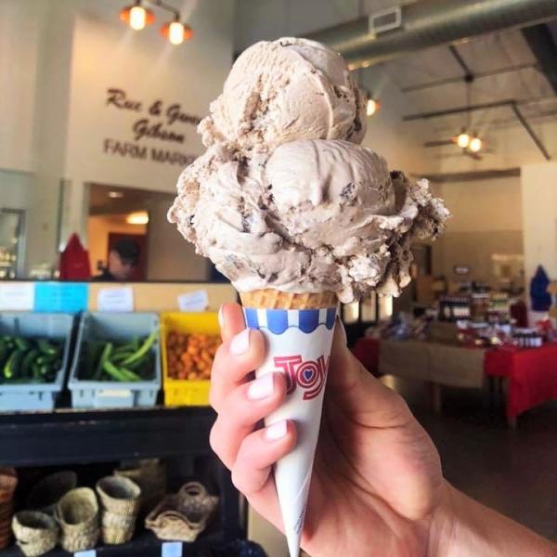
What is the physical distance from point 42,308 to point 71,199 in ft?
12.4

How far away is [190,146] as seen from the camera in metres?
6.76

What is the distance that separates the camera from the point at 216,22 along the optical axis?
708 cm

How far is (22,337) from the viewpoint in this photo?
2340 mm

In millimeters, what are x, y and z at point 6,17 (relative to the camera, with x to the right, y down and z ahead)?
(-3019, -2896, 5777)

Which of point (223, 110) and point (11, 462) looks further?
point (11, 462)

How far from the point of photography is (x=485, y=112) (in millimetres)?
11750

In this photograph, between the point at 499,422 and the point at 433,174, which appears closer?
the point at 499,422

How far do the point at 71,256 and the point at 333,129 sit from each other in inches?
189

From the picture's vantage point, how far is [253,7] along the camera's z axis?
8211 mm

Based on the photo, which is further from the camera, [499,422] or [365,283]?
[499,422]

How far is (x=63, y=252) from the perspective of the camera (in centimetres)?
536

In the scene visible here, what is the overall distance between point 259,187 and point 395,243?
11.0 inches

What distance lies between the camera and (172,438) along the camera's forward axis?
6.87 ft

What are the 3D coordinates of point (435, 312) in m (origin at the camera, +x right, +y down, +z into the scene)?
(2.34, 0.50, 7.75)

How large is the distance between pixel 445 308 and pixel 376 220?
6.69 metres

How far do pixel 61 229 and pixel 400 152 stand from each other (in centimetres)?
818

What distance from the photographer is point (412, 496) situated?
1.12 metres

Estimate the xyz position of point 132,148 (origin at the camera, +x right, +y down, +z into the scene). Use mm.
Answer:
(-1764, -1562, 6289)

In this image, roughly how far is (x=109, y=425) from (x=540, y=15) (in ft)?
17.9

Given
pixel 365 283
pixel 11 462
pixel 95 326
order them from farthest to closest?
pixel 95 326 > pixel 11 462 > pixel 365 283

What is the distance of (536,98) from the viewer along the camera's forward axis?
34.4ft

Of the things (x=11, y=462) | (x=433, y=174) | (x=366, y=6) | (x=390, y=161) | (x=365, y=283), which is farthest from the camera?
(x=433, y=174)
